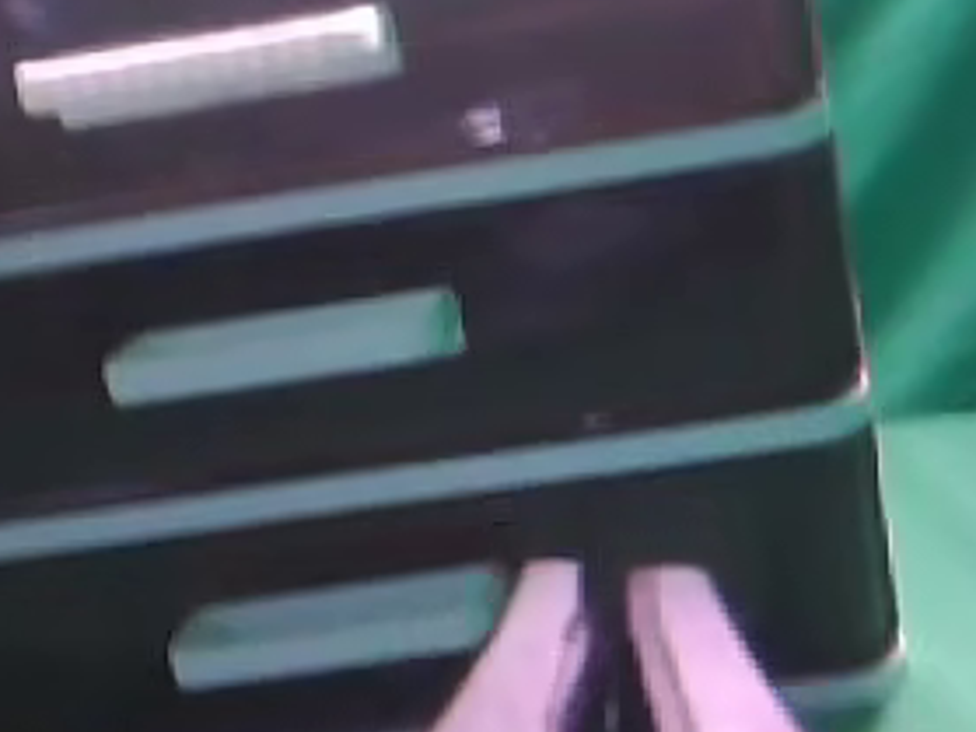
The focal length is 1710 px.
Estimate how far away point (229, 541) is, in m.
0.540
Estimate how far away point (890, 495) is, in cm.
67.3
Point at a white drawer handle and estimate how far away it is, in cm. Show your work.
Pixel: (299, 54)
Opposite edges: (21, 101), (397, 39)
Size in the image = sqrt((397 - 21)^2 + (101 - 39)^2) = 381 px
Physical size ≈ 11.0 cm
Distance = focal length * physical size / size in the image = 1710 * 11.0 / 381 = 49.4 cm
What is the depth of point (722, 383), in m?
0.511
